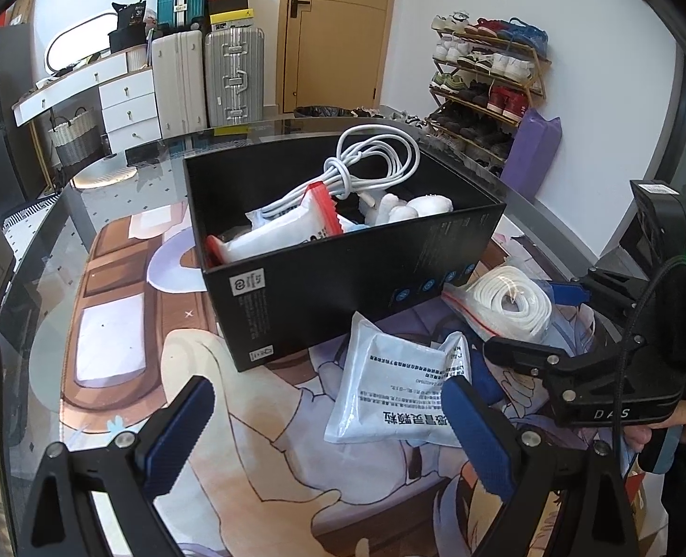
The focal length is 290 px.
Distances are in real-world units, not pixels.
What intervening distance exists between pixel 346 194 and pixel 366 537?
198 millimetres

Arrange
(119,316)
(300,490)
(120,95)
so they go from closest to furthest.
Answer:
(300,490) < (119,316) < (120,95)

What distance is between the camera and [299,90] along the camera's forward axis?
195.1 cm

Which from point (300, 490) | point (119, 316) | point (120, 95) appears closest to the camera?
point (300, 490)

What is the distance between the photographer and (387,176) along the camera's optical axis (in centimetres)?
23.5

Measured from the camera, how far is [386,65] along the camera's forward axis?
6.583 feet

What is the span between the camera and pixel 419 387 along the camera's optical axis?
0.460 feet

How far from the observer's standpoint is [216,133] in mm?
427

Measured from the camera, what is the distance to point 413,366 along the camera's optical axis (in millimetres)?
141

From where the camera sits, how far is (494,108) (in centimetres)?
114.6

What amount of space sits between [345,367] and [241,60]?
5.842 feet

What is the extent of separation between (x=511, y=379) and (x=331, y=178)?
0.569 feet

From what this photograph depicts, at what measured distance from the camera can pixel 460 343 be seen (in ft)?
0.50

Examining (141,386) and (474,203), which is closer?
(141,386)

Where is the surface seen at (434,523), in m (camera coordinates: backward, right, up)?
(-0.094, 0.045, -0.114)

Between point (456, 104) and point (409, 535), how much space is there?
1.99 meters

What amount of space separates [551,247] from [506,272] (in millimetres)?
174

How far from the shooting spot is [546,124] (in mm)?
923

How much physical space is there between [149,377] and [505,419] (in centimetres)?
16.8

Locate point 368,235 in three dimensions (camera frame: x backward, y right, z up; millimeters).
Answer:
(-116, 10, 17)

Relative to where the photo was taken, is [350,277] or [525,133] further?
[525,133]

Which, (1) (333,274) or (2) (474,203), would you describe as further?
(2) (474,203)

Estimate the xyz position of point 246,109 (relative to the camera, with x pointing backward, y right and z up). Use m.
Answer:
(-1.467, -0.567, 1.034)
